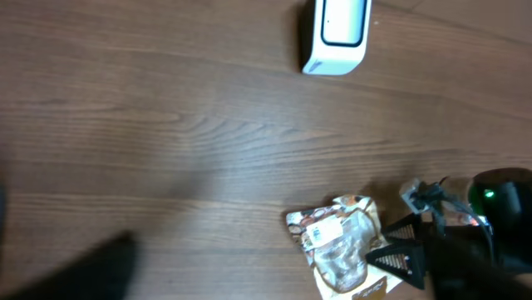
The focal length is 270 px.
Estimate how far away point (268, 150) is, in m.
0.429
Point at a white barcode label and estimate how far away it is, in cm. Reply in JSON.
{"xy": [326, 229], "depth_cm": 41.3}
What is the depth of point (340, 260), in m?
0.421
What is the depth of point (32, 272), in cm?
33.7
